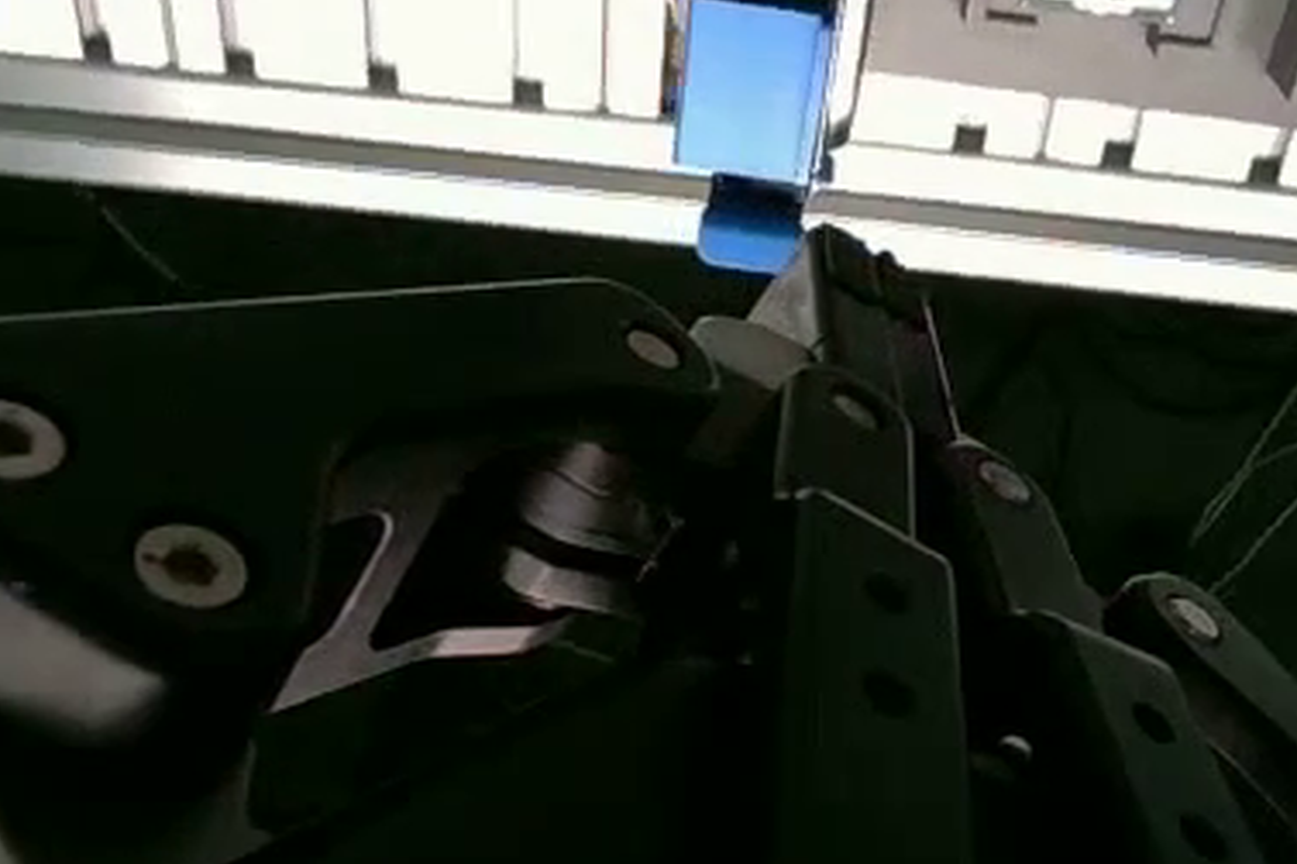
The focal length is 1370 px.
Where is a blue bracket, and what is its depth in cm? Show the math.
Pixel: (758, 56)
Opposite edges: (730, 265), (764, 2)
Span in pixels = sqrt((764 - 730)**2 + (265 - 2)**2) = 265 px
Physical span ~ 3.8 cm
Depth = focal length * physical span / span in pixels = 1370 * 3.8 / 265 = 19.6 cm
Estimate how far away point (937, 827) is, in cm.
7.6
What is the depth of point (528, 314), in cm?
11.1
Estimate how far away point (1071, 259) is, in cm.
37.8
